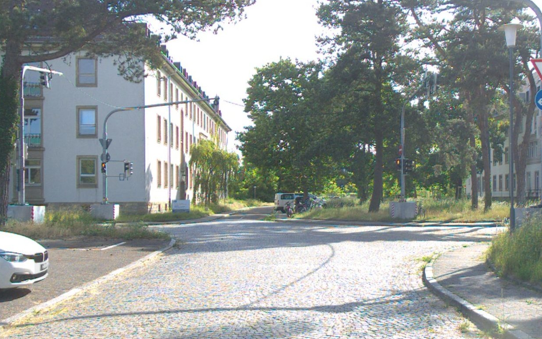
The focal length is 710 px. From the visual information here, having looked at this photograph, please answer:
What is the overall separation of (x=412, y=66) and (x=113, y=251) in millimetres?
25246

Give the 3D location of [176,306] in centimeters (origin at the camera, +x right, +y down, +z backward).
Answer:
(-132, 184, -997)

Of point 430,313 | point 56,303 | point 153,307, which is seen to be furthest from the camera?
point 56,303

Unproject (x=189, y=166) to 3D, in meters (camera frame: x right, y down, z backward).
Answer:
(-8.19, -0.33, -72.12)

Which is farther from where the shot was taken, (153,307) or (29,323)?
(153,307)

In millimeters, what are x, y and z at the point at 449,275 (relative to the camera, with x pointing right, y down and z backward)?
(3333, 1892, -12989)

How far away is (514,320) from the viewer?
25.9 feet

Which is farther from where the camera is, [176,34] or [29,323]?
[176,34]

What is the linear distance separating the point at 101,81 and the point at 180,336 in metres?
46.7

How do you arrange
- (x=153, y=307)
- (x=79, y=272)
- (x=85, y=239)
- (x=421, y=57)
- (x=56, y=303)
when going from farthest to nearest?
(x=421, y=57), (x=85, y=239), (x=79, y=272), (x=56, y=303), (x=153, y=307)

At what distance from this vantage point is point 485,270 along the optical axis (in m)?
13.9

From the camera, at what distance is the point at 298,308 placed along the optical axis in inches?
382

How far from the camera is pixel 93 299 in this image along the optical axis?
11.5m

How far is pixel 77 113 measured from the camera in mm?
52458

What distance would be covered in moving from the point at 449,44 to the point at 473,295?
3175 centimetres

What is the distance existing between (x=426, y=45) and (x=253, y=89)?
2264 centimetres

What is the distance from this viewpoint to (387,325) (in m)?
8.46

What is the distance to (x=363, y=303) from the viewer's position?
1023cm

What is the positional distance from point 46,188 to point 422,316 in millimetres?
46906

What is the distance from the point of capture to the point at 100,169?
2060 inches

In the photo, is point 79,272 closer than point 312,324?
No

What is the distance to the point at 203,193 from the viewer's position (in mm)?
70714

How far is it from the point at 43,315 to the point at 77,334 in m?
2.25
